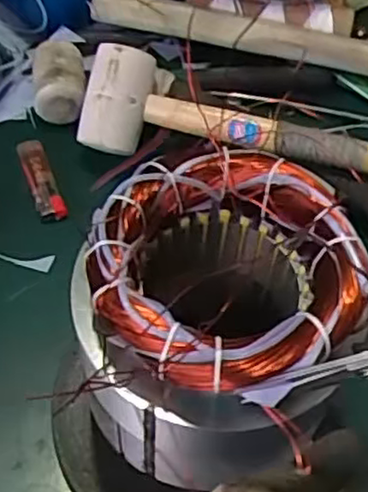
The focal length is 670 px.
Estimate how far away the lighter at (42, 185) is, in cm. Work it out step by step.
Edge pixels: (25, 140), (56, 220)
Real span ≈ 7.4 cm
Span in pixels = sqrt((56 - 25)^2 + (220 - 140)^2) = 86 px
Depth = focal length * real span / span in pixels = 670 * 7.4 / 86 = 57.7 cm
